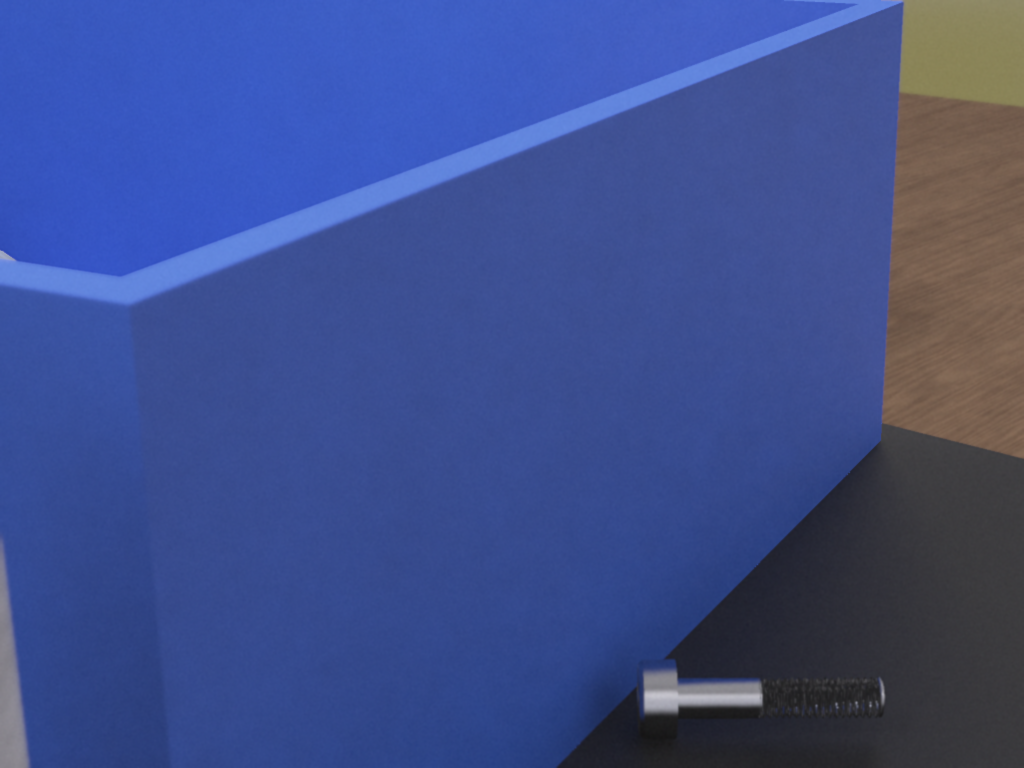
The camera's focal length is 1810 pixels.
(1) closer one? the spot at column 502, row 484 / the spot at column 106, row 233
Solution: The closer one is the spot at column 502, row 484.
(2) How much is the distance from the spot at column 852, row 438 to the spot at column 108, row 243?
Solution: About 26.8 cm.
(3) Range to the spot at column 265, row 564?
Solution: Approximately 24.8 cm.
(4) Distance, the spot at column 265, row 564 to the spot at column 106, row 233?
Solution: Roughly 38.1 cm in a straight line.
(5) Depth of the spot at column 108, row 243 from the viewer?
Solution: 60.9 cm or so.
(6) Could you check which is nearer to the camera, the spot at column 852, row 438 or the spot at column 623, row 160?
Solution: The spot at column 623, row 160, by the look of it.
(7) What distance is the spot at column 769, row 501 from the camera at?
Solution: Somewhere near 42.8 cm.
